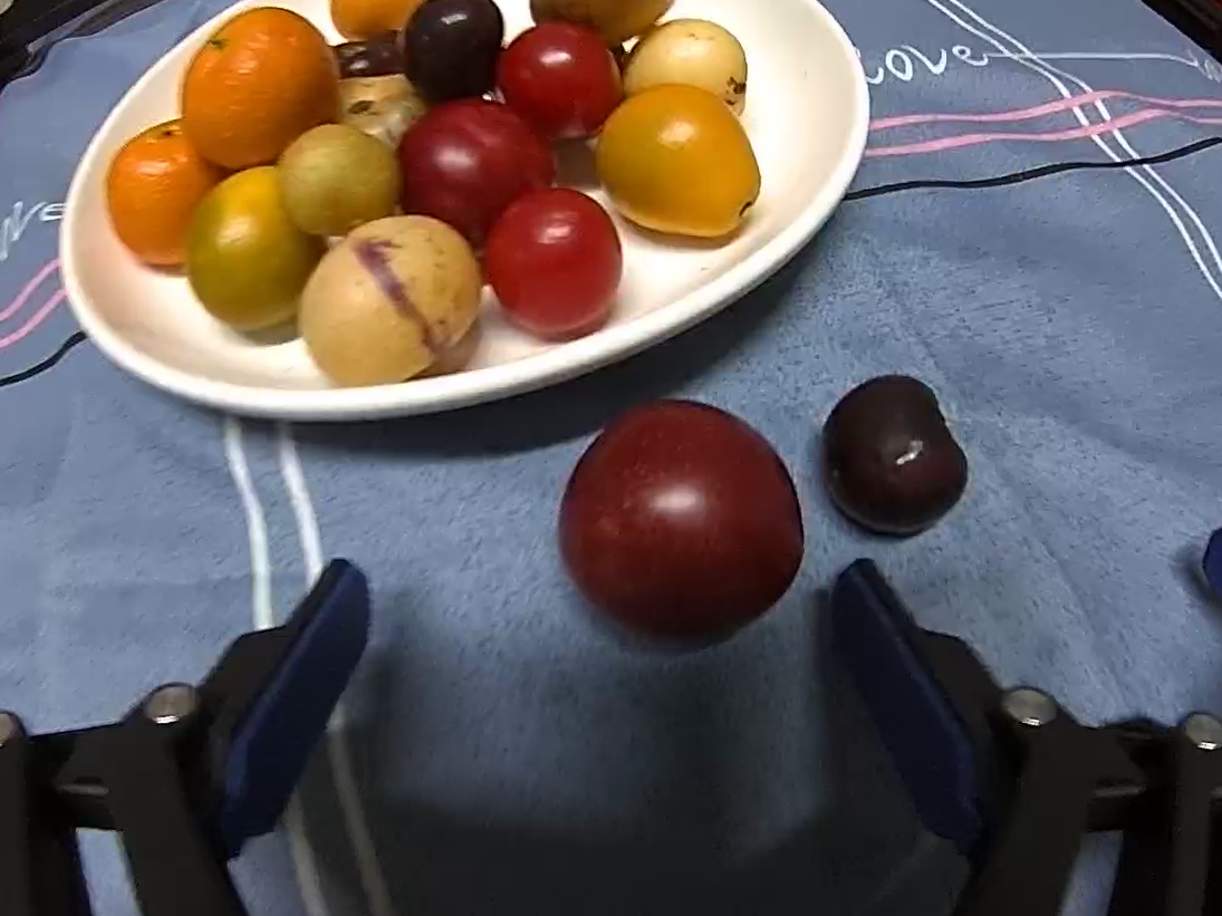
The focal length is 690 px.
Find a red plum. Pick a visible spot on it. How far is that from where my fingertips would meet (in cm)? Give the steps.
Where the fingertips would meet: at (596, 559), depth ~ 13.1 cm
Red plum: at (681, 517), depth ~ 10.4 cm
Ahead = object depth - fingertip depth = 10.4 - 13.1 = -2.7 cm
Right of the fingertips ~ 1.3 cm
Down from the fingertips ~ -1.4 cm
Distance = sqrt(ahead**2 + right**2 + down**2) = sqrt((-2.7)**2 + 1.3**2 + (-1.4)**2) = 3.3 cm
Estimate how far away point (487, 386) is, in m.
0.120
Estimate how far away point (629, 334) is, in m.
0.122
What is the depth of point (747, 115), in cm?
20.4
